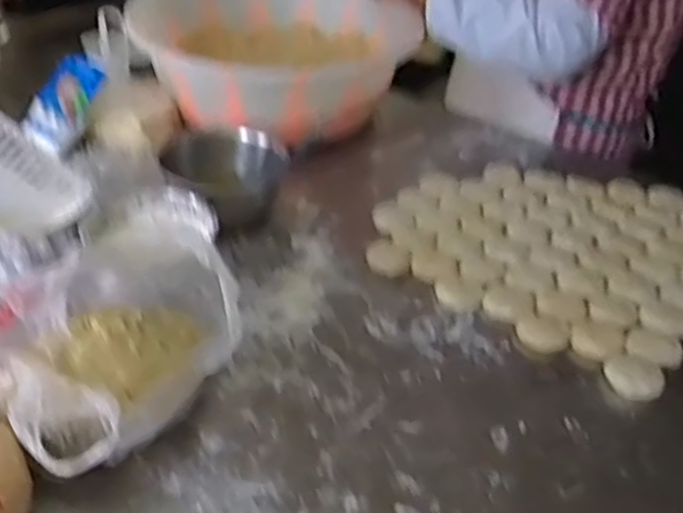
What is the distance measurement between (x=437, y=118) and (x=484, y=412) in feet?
2.261

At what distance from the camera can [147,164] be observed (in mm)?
1104

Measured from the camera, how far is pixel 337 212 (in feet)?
3.381

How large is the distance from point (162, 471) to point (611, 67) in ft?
3.073

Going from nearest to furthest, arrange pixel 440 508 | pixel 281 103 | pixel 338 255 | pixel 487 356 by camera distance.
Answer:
1. pixel 440 508
2. pixel 487 356
3. pixel 338 255
4. pixel 281 103

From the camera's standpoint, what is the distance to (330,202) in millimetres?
1037

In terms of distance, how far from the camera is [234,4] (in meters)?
1.329

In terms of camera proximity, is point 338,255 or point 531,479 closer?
point 531,479

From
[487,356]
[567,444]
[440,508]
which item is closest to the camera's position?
[440,508]

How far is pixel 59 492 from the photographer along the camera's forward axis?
60.2 cm

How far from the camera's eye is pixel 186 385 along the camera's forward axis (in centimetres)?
60.5

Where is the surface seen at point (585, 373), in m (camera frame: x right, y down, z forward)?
(0.265, 0.131, 0.791)

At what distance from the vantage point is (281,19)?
4.431 feet

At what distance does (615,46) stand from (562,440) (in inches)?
27.29

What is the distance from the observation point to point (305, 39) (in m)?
1.370

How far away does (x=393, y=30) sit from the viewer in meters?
1.259

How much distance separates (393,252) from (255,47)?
62.7 centimetres

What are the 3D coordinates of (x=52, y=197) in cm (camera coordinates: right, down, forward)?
(-35.7, -7.1, 86.3)

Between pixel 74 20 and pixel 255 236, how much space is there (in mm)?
982

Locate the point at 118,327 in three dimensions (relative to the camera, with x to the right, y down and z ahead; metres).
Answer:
(-0.198, 0.063, 0.612)

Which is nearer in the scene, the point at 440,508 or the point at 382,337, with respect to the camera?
the point at 440,508

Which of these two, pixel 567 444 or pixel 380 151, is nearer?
pixel 567 444

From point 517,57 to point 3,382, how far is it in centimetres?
86.2
